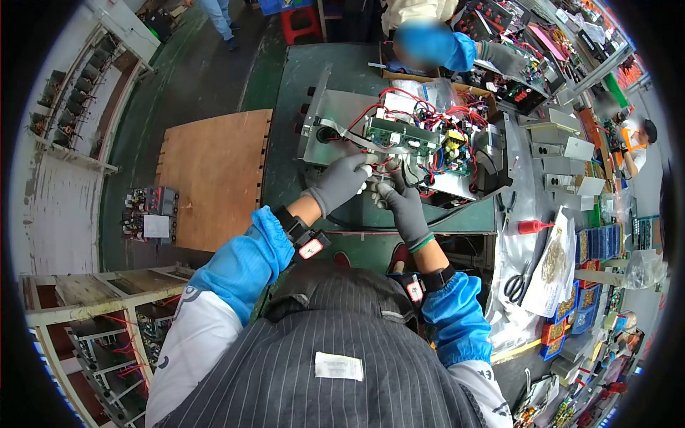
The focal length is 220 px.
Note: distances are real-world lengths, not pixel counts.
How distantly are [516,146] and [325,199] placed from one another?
2.596 ft

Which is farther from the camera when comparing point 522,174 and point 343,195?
point 522,174

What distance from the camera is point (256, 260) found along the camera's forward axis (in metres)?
0.294

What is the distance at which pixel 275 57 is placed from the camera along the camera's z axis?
58.42 inches

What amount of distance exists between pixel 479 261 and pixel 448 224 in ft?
0.836

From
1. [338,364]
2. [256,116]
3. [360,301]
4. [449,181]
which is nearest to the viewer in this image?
[338,364]

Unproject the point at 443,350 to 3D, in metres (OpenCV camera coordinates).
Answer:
(0.180, 0.246, 0.305)

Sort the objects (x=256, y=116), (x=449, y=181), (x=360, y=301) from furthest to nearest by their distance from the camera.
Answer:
1. (x=256, y=116)
2. (x=449, y=181)
3. (x=360, y=301)

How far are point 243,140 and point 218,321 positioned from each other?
130.8cm

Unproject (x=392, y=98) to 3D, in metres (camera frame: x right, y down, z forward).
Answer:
(0.102, -0.235, 0.397)

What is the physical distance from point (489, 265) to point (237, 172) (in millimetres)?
1381

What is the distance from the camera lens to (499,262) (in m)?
0.578

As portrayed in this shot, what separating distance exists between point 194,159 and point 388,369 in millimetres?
1621

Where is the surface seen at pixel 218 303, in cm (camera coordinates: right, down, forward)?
(-16.2, 11.9, 23.7)

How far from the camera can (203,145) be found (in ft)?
4.140

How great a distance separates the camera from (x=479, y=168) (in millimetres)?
448

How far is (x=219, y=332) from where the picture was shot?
21.2 centimetres

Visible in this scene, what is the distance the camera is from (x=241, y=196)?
1.228m

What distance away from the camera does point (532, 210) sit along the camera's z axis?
58.8 centimetres

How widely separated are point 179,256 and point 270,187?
1222 mm

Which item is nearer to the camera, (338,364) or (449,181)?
(338,364)

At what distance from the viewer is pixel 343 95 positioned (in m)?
0.484

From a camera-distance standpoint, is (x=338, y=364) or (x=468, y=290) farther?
(x=468, y=290)
